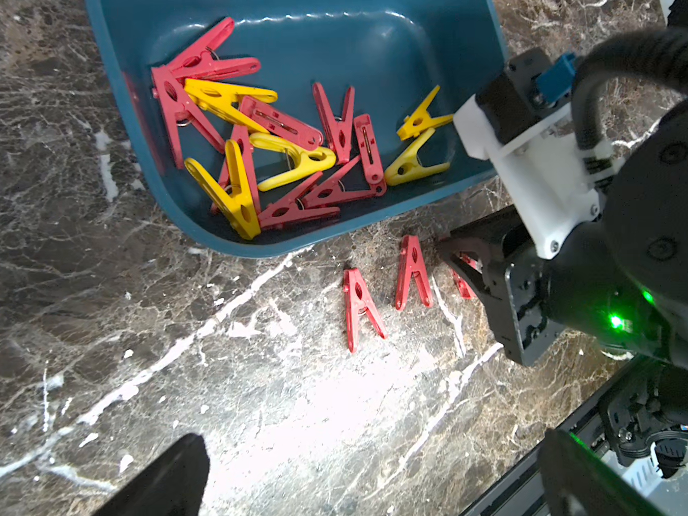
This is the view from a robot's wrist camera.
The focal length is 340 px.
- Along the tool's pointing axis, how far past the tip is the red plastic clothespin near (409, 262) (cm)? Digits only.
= 17.2
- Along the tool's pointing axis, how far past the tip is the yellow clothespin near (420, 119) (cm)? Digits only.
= 23.0
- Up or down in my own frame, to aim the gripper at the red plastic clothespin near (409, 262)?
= down
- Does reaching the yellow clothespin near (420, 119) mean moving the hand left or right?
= right
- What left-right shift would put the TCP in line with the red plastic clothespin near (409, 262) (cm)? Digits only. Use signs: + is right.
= 3.2
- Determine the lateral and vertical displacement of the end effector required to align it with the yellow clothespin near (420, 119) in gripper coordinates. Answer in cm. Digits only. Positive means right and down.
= (4.1, -5.2)
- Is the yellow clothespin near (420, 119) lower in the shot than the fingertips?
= no
